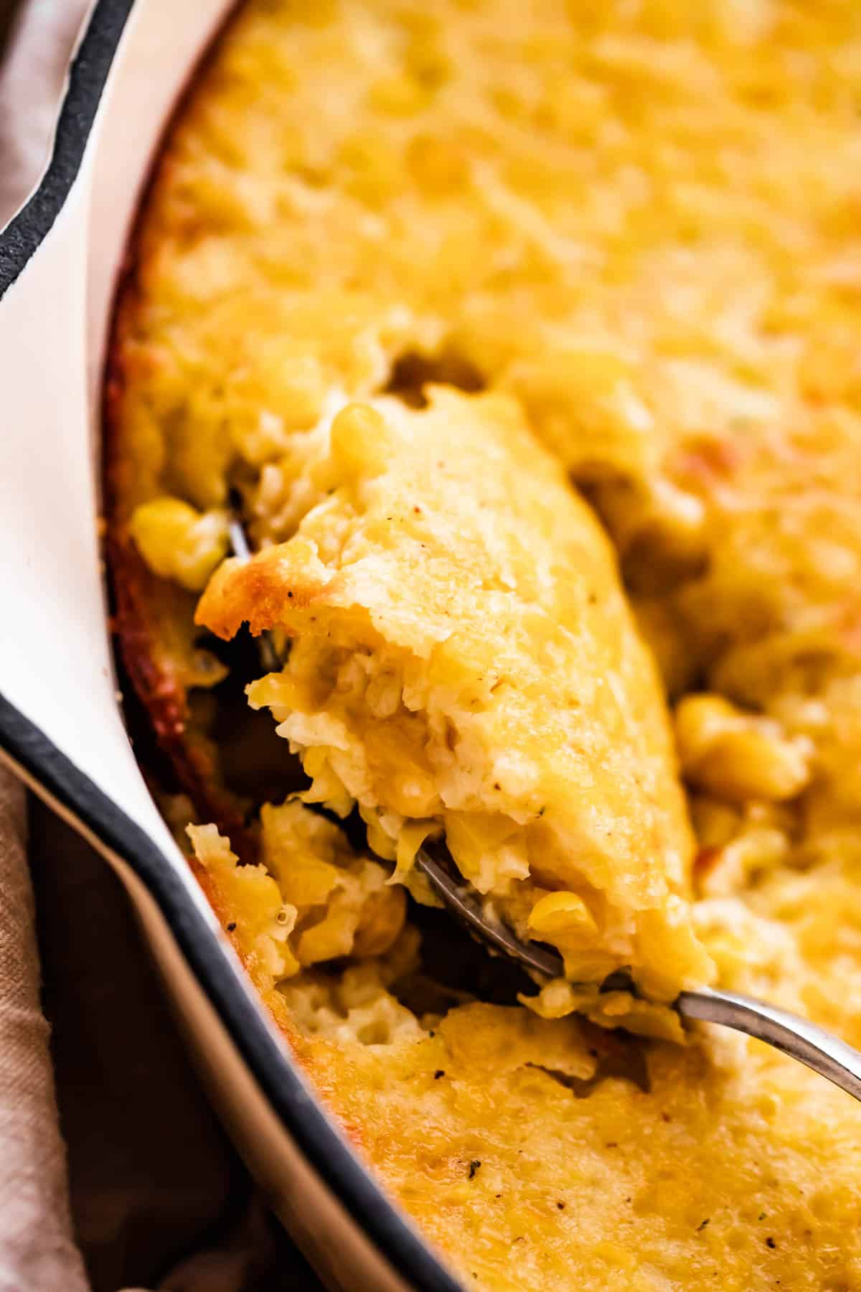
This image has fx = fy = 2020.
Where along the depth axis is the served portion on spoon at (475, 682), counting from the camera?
Estimated at 223 millimeters.
